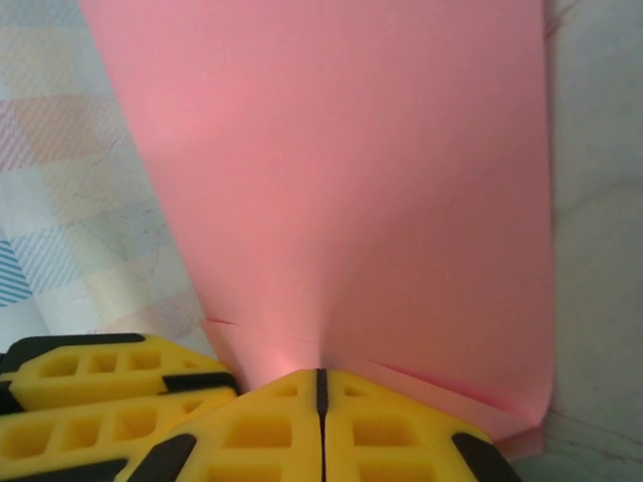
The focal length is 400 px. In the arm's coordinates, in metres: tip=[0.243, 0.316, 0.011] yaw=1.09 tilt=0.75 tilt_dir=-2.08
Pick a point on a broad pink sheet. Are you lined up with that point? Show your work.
Broad pink sheet: pixel (345, 153)
Going straight down, the gripper lands at: (330, 385)
Offset right in the picture ~ 0.006 m
Offset up in the picture ~ 0.056 m
Picture right, in the arm's axes = (cos(yaw), sin(yaw)) = (cos(1.09), sin(1.09)) = (0.462, 0.887)
Picture up, in the arm's axes = (-sin(yaw), cos(yaw)) = (-0.887, 0.462)
Move = offset right * picture right + offset up * picture up = 0.006 * (0.462, 0.887) + 0.056 * (-0.887, 0.462) = (-0.047, 0.031) m
Target = tip + move = (0.243, 0.316) + (-0.047, 0.031) = (0.196, 0.347) m
Distance to move = sqrt((-0.047)**2 + 0.031**2) = 0.056 m
Lined up (within 0.02 m)? 0.056 >= 0.02, so no
